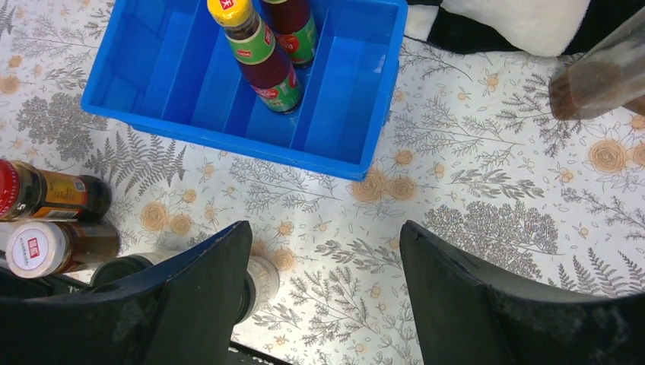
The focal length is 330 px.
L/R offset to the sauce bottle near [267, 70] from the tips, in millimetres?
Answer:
left: 56
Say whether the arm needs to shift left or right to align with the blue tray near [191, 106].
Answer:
left
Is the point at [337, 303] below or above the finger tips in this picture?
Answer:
below
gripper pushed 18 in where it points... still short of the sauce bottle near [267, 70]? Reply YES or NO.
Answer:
NO
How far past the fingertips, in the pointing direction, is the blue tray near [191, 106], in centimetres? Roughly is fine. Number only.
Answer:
28
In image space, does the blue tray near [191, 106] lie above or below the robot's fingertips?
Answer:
above
